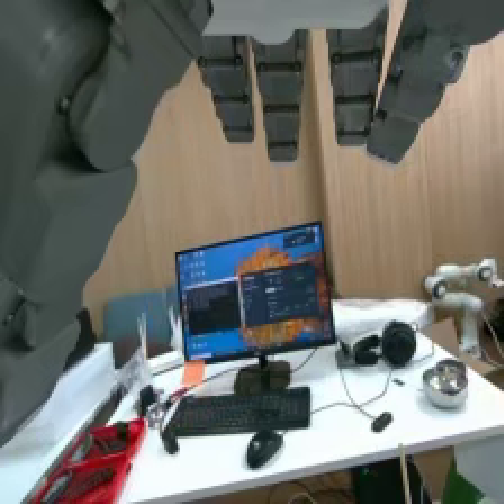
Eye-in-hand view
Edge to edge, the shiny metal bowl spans 105 mm.
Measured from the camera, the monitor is 1102 mm away.
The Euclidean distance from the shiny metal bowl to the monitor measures 587 mm.
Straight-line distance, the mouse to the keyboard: 192 mm.
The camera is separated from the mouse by 762 mm.
